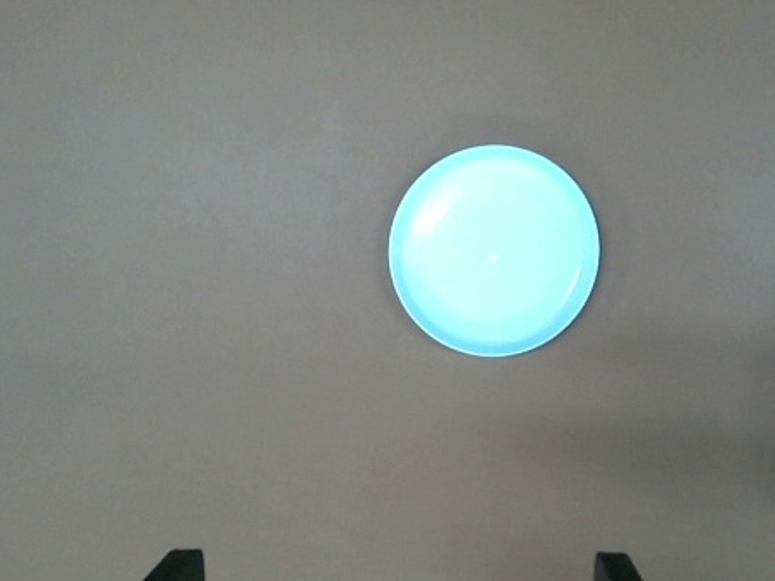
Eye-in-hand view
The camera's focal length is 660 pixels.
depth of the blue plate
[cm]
59.6
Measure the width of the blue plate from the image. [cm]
18.8
